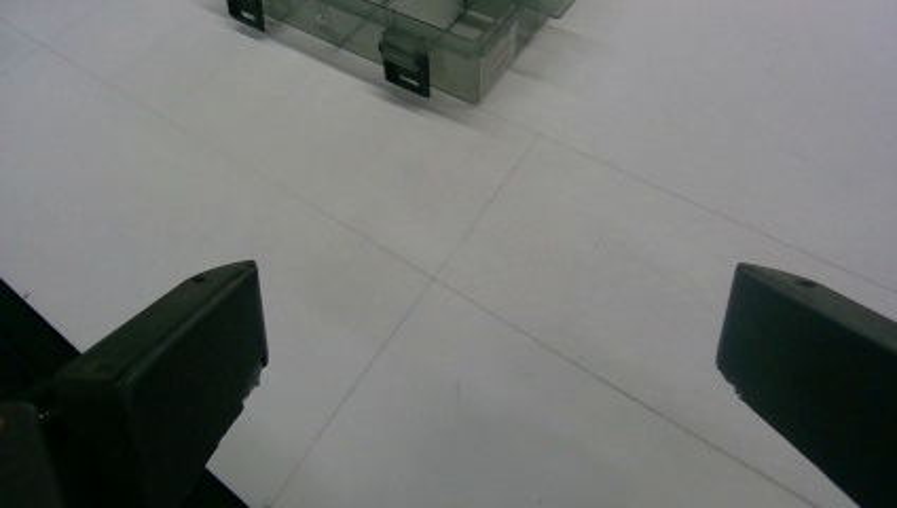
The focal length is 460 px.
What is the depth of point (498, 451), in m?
0.17
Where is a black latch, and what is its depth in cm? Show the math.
Position in the image: (403, 49)
Edge pixels: (402, 31), (406, 88)
Apparent size = sqrt((406 - 402)**2 + (88 - 31)**2) = 57 px
Real size ~ 2.8 cm
Depth = focal length * real size / apparent size = 460 * 2.8 / 57 = 22.6 cm
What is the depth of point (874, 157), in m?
0.21
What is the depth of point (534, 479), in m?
0.16
